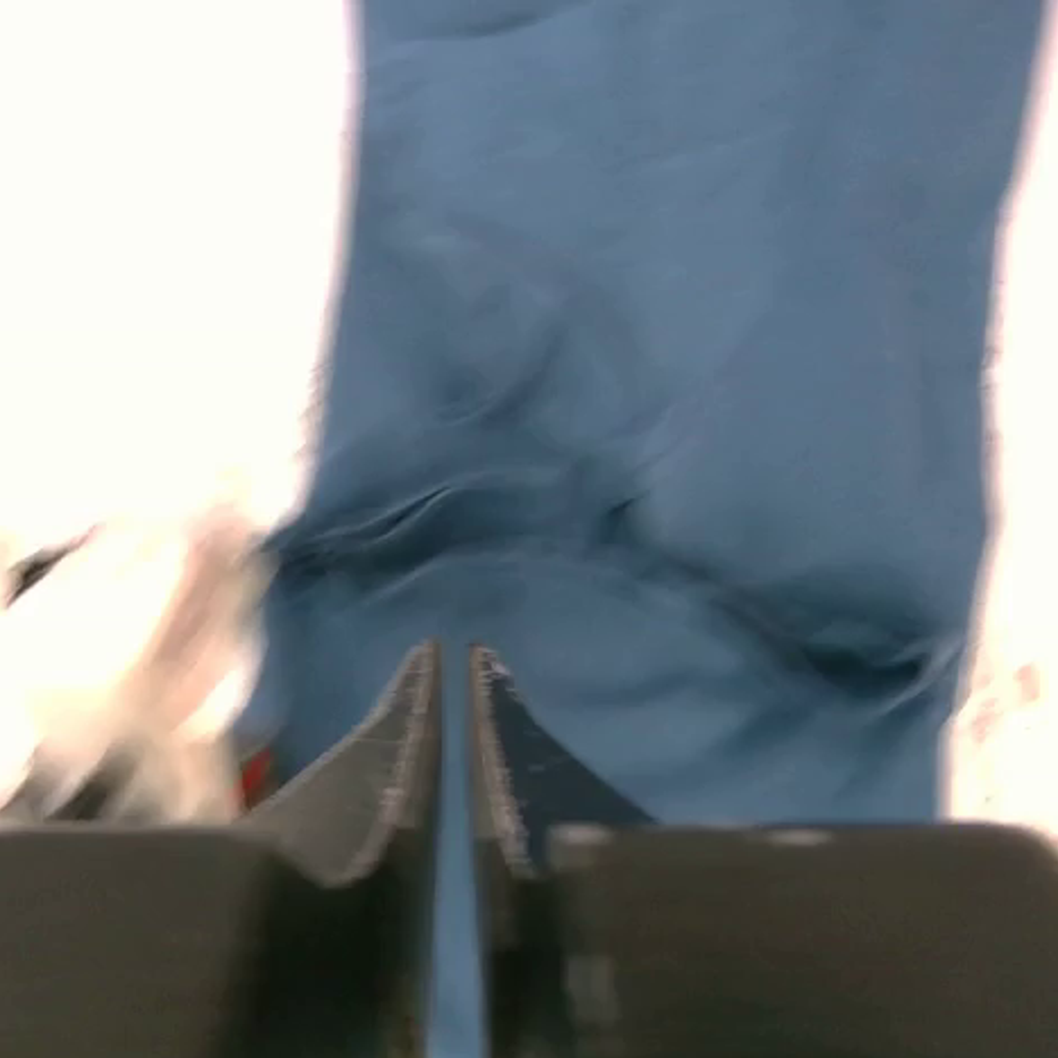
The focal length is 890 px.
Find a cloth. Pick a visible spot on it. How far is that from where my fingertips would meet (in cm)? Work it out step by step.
Where the fingertips would meet: pixel (452, 670), depth ≈ 14.9 cm
Cloth: pixel (653, 447), depth ≈ 30.0 cm
Forward = object depth - fingertip depth = 30.0 - 14.9 = 15.1 cm
Right of the fingertips ≈ 6.6 cm
Down from the fingertips ≈ -5.4 cm
Straight-line distance = √(forward² + right² + down²) = √(15.1² + 6.6² + (-5.4)²) = 17.3 cm
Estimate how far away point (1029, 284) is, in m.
0.30
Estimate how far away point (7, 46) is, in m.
0.45
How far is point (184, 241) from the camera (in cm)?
39.7
